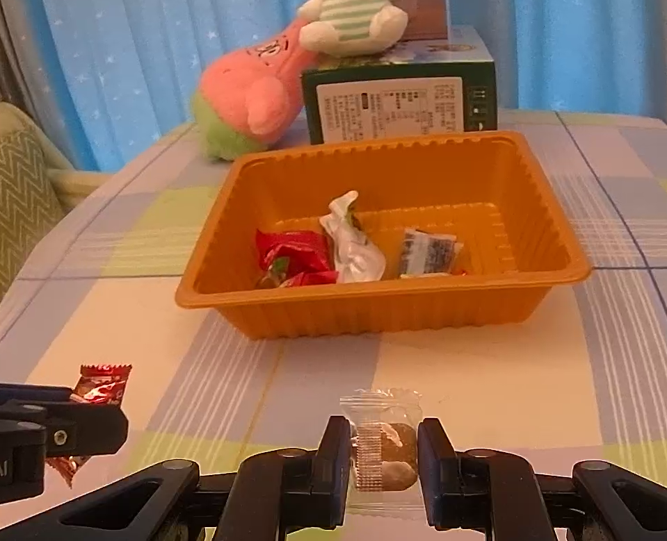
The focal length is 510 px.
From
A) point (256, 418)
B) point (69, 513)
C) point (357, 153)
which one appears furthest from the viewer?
point (357, 153)

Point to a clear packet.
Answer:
(385, 444)

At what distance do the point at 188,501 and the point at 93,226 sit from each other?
0.582 metres

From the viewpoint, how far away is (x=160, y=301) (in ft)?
1.472

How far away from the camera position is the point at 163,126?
4.091 ft

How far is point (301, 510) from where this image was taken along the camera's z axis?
0.281 feet

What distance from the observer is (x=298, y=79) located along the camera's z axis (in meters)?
0.644

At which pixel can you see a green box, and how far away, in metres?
[399, 99], 0.523 metres

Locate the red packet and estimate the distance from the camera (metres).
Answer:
(103, 381), 0.196 metres

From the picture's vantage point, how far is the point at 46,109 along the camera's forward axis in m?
1.329

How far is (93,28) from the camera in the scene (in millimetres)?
1135

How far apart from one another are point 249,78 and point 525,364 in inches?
18.98

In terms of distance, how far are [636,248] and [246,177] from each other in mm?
363

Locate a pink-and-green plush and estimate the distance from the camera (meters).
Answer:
(246, 103), 0.604 meters

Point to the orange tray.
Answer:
(551, 269)

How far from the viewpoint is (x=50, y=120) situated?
4.424 ft

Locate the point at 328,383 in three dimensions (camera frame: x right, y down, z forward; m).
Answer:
(-0.004, 0.075, 0.343)

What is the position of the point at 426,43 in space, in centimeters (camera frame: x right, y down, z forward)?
(10.6, -27.6, 58.2)

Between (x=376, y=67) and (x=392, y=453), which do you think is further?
(x=376, y=67)

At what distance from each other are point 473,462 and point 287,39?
0.661 metres

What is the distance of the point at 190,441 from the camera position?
1.044ft

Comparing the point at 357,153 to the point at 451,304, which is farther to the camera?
the point at 357,153
